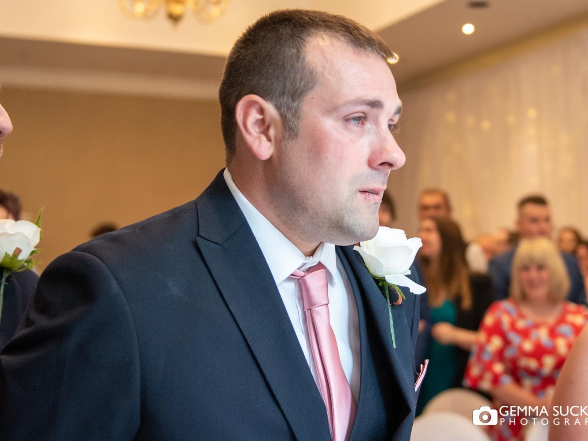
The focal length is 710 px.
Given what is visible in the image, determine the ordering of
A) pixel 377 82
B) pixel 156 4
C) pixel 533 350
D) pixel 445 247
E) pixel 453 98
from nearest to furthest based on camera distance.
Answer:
pixel 377 82 < pixel 533 350 < pixel 445 247 < pixel 156 4 < pixel 453 98

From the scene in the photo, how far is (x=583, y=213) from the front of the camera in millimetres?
6687

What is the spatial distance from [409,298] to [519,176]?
6118 mm

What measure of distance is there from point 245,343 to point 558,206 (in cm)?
625

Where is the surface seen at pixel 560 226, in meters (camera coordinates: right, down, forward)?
(2.59, 0.06, 6.89)

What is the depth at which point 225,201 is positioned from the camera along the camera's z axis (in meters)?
1.53

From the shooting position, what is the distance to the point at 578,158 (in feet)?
22.2

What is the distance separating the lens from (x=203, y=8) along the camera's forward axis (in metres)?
6.63

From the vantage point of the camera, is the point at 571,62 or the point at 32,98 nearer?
the point at 571,62

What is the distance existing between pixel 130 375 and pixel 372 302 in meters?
0.58

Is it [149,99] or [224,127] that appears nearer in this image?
[224,127]

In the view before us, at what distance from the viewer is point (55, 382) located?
4.08ft

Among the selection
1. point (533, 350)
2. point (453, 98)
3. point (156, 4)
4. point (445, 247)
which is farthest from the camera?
point (453, 98)

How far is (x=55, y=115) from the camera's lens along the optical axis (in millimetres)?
9049

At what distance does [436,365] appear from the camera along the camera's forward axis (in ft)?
13.9

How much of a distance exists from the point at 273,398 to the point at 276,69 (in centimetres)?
68

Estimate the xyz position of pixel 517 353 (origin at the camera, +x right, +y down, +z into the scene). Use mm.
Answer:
(1178, 698, 3729)

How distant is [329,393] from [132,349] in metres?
0.42

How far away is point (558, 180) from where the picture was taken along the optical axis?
276 inches

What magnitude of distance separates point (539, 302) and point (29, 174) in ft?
22.7

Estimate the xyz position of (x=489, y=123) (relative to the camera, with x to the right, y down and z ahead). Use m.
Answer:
(2.17, -1.07, 7.85)

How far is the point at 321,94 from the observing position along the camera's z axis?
58.1 inches

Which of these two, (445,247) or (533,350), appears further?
(445,247)
